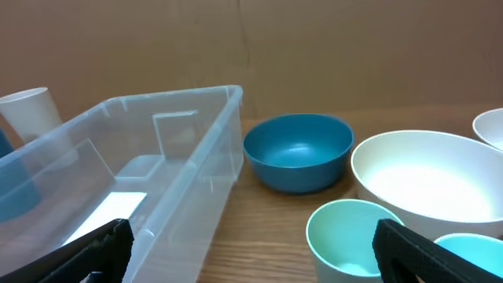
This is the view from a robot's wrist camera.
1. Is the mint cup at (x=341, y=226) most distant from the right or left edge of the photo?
left
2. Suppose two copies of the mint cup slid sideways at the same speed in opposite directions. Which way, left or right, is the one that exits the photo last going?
left
